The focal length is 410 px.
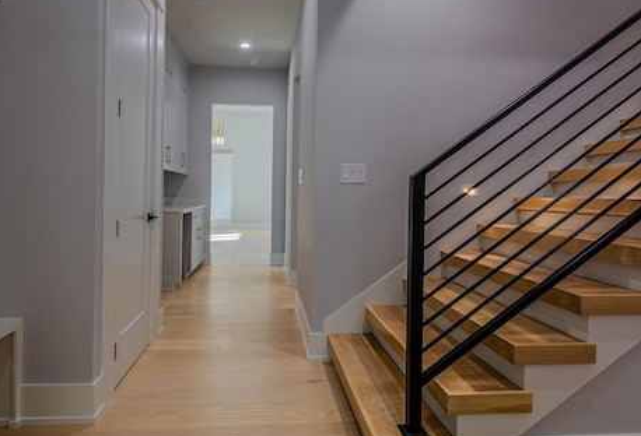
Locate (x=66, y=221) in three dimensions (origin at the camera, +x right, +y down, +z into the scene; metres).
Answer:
(-1.21, 0.02, 1.84)

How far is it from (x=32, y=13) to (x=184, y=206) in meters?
3.56

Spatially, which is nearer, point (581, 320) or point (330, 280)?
point (581, 320)

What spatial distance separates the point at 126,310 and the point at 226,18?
3.28 m

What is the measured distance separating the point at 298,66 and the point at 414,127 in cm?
174

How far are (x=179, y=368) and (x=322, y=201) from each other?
1.39m

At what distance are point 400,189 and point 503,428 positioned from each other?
1.47 m

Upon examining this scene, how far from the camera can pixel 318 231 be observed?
2.66 m

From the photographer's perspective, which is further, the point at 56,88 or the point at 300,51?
the point at 300,51

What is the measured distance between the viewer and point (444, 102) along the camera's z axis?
275cm

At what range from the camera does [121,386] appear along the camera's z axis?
2.26 meters

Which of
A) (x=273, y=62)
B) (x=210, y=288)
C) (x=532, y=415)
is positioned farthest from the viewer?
(x=273, y=62)

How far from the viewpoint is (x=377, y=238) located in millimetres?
2720

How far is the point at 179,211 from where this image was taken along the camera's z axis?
14.1ft

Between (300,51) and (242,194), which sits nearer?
(300,51)

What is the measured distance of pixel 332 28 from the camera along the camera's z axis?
8.45 ft

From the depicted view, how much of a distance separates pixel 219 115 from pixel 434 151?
9739 millimetres

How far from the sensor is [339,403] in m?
2.22

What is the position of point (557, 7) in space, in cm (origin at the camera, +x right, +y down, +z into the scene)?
(159, -143, 284)

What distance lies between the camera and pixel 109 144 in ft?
6.47

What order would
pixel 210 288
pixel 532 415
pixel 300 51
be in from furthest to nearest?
pixel 210 288 > pixel 300 51 > pixel 532 415

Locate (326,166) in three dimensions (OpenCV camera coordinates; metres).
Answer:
(0.03, -0.34, 2.64)

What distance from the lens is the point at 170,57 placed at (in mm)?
4446
